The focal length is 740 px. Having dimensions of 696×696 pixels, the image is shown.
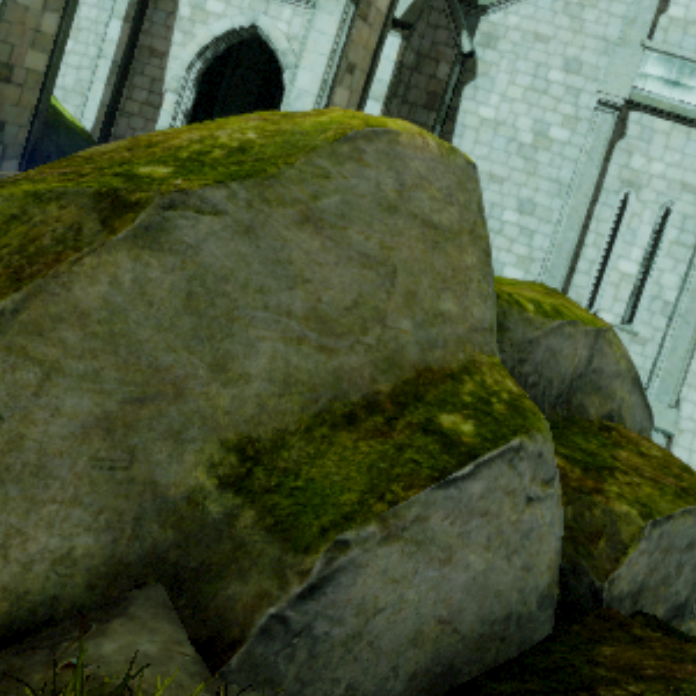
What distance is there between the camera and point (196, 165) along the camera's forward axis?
6.00 m

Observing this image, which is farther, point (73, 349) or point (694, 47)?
point (694, 47)

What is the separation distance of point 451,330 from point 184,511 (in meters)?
2.48

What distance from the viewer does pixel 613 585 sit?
651 centimetres

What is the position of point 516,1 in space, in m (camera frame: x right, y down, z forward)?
(4.03, -8.46, 16.70)

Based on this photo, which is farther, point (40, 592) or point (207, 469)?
point (207, 469)

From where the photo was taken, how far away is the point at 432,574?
498 cm

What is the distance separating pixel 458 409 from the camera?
5663 millimetres

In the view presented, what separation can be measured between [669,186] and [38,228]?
14.0m

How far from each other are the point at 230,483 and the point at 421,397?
1537mm

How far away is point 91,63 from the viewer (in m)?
20.6

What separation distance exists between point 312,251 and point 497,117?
13373 mm

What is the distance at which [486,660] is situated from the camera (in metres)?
5.44

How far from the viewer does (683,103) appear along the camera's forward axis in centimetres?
1480

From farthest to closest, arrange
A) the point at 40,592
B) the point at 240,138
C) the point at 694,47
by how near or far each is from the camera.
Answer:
the point at 694,47, the point at 240,138, the point at 40,592

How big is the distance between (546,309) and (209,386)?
438 cm

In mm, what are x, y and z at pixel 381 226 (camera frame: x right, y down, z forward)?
(279, -993, 5998)

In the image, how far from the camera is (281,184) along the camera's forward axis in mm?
5639

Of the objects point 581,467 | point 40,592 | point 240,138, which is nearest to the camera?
point 40,592

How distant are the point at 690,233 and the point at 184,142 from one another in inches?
499

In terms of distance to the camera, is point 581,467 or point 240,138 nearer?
point 240,138

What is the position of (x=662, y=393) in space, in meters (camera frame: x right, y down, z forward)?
(6.92, 1.03, 15.84)

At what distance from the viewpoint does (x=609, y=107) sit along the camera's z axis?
15.0 meters
